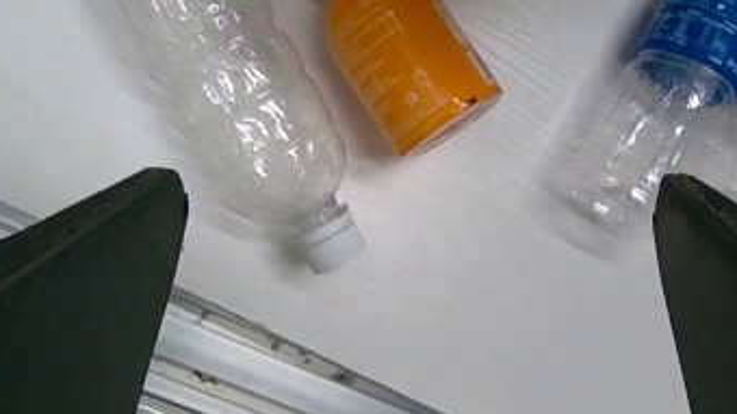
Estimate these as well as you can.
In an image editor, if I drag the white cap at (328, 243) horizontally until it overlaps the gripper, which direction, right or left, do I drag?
right
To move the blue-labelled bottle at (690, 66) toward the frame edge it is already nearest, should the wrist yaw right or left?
left
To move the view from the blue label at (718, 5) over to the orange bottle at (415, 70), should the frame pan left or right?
left
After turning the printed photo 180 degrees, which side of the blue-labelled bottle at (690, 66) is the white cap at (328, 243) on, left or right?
right
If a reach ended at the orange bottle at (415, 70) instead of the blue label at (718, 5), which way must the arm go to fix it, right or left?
right
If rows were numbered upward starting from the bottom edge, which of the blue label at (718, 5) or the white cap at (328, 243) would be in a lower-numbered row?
the white cap
